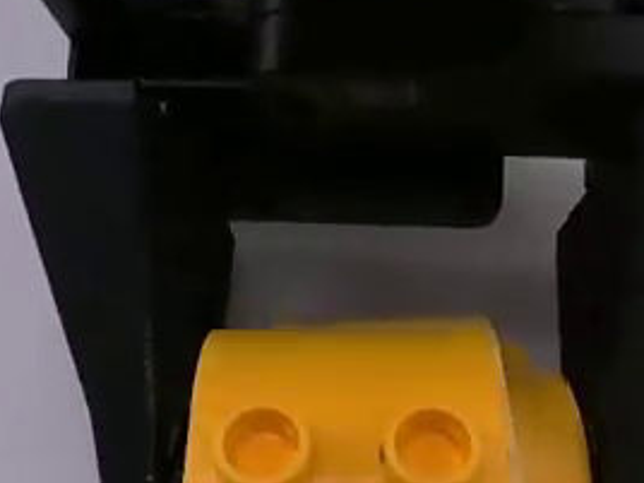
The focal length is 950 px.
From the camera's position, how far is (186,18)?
0.127m

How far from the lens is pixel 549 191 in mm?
204

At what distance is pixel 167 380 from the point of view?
4.89 inches

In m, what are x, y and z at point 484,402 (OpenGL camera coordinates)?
(0.016, -0.016, -0.094)

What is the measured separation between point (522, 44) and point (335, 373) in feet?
0.162

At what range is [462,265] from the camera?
19.0cm

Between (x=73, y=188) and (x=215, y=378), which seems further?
(x=73, y=188)

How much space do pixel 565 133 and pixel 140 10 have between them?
0.060m

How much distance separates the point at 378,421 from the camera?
0.093 metres

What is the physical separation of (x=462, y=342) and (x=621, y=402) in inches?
1.24

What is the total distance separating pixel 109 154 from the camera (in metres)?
0.118

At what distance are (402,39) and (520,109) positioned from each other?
0.019 metres

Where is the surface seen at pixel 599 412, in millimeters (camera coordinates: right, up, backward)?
(36, -22, -120)

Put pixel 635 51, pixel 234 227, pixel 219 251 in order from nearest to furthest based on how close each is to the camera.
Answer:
pixel 635 51 → pixel 219 251 → pixel 234 227

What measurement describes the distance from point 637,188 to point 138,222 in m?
0.062

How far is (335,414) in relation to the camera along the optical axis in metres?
0.093

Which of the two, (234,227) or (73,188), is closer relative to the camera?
(73,188)

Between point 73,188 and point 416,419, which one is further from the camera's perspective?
point 73,188

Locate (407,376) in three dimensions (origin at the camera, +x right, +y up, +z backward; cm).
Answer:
(0.9, -1.4, -9.6)

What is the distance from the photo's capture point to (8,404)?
170 mm

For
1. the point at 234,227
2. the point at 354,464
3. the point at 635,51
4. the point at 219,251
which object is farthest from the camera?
the point at 234,227

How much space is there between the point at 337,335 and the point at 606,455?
43 mm

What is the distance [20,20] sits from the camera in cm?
24.4
